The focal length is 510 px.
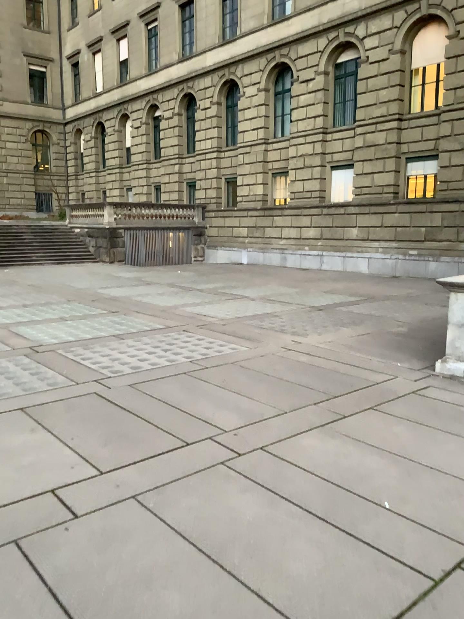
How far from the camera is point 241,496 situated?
3318 mm

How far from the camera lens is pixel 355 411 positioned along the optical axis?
4812mm

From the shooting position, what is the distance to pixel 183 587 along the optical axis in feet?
8.05

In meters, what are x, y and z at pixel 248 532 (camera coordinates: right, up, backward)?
(0.10, -1.31, -2.92)

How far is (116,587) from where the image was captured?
245cm

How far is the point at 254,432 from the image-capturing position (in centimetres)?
432

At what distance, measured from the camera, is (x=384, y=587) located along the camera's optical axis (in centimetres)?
247

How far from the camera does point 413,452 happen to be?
395 centimetres

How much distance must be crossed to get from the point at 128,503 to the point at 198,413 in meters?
1.59

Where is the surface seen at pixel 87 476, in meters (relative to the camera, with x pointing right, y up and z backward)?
(-1.00, -1.20, -3.55)

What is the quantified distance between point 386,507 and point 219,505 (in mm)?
1034

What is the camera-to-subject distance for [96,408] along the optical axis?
4.80 m

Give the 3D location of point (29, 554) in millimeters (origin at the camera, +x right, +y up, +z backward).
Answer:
(-1057, -1313, -2684)

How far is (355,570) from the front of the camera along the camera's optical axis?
260 centimetres

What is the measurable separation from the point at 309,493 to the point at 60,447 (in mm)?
1949
